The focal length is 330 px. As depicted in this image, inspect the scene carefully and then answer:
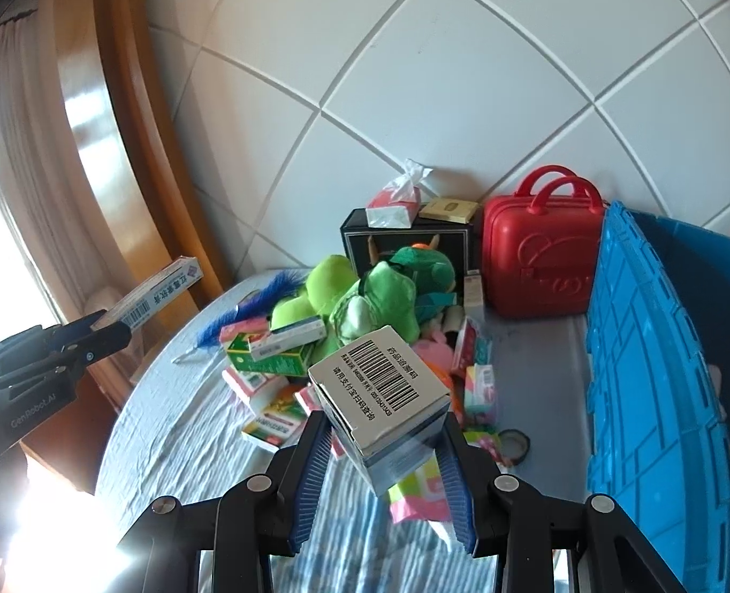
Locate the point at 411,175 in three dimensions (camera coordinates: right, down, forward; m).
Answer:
(0.097, -0.261, 0.671)

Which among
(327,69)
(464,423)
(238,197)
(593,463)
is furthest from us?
(238,197)

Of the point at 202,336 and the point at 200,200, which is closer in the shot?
the point at 202,336

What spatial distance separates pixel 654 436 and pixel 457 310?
1.427 ft

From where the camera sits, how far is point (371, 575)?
31.1 centimetres

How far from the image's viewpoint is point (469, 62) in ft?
1.707

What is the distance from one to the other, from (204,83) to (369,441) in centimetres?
97.7

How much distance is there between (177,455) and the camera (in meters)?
0.515

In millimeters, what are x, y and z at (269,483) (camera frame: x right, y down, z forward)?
(-25, 46, 71)

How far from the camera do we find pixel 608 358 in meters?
0.316

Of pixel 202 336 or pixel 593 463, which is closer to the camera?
pixel 593 463

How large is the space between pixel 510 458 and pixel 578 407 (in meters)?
0.163

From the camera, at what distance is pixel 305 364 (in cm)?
54.4

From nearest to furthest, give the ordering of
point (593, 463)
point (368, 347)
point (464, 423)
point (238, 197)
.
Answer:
point (368, 347), point (593, 463), point (464, 423), point (238, 197)

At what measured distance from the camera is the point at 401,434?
0.080m

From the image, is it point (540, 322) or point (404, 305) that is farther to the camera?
point (540, 322)

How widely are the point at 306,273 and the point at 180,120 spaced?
0.631 metres

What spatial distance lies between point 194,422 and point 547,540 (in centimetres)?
68.9

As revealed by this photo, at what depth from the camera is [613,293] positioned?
0.327 metres

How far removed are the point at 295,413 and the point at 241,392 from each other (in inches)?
4.95

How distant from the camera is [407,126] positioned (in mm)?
651

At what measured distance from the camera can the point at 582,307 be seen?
0.575m

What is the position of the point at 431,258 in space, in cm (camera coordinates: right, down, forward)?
(11.5, -6.7, 56.4)
